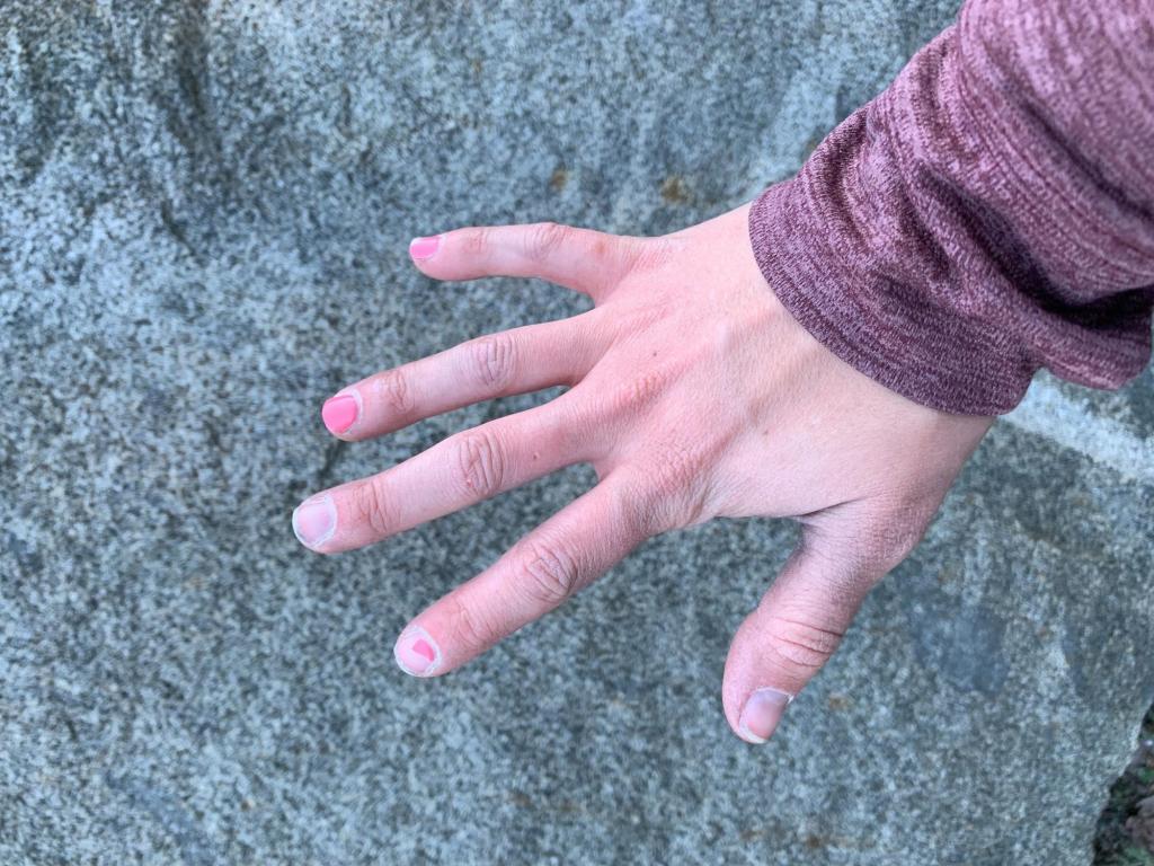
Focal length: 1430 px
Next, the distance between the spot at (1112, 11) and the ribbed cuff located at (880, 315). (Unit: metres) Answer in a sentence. The distance is about 0.094 metres.
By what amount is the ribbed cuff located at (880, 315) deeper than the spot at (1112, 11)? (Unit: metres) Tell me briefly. 0.052 metres.
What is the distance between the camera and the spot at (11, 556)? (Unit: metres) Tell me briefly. Looks like 0.434 metres.
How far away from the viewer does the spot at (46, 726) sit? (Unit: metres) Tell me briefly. 0.435 metres, roughly.
